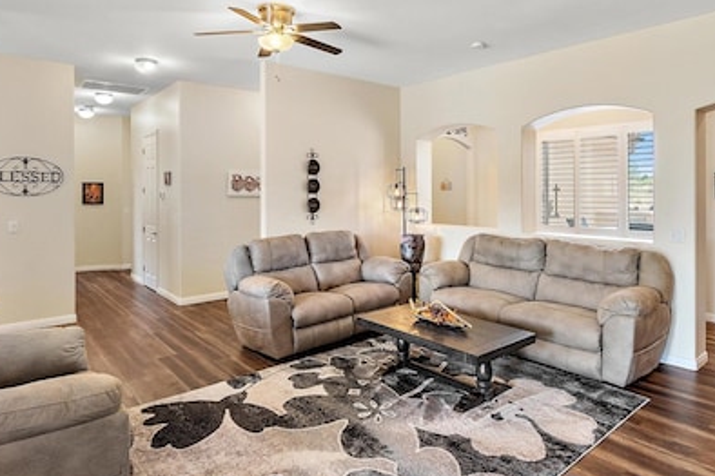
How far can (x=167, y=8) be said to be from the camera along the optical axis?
358 cm

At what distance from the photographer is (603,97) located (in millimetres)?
4227

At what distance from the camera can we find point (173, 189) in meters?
6.45

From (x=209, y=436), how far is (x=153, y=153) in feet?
17.4

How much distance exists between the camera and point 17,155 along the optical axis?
5301 millimetres

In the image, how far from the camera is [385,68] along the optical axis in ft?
17.7

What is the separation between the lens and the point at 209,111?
6354 mm

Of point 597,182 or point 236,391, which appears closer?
point 236,391

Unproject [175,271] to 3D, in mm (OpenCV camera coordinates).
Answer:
(-2430, 411, 6456)

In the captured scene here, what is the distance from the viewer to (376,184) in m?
6.35

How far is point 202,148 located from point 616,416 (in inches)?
218

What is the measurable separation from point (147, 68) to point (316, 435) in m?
4.54

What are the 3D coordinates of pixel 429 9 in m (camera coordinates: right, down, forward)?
(0.58, -1.85, 3.57)

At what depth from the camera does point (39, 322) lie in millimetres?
5507

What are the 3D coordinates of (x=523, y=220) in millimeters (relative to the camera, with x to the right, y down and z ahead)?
(1866, -214, 5127)

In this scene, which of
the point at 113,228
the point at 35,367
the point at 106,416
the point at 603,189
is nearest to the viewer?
the point at 106,416

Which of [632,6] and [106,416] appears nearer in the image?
[106,416]

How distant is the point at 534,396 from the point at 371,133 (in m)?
3.94

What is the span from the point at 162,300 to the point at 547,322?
5074 mm

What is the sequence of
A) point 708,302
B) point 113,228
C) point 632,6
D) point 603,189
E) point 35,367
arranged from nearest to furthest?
point 35,367 → point 632,6 → point 708,302 → point 603,189 → point 113,228

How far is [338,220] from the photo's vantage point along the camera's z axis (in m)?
6.01

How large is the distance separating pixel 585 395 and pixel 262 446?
228 centimetres

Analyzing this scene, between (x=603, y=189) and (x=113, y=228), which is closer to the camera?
(x=603, y=189)
